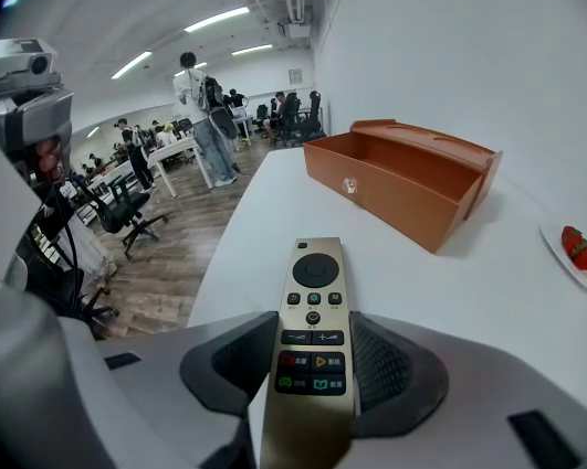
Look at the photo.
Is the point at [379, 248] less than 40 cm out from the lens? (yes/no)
yes
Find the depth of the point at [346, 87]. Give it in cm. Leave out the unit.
145.3
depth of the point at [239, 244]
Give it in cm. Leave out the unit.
18.8
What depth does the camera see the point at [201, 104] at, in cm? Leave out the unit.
149.4
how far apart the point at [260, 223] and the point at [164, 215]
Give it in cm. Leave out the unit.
224.5
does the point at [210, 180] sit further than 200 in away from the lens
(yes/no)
no
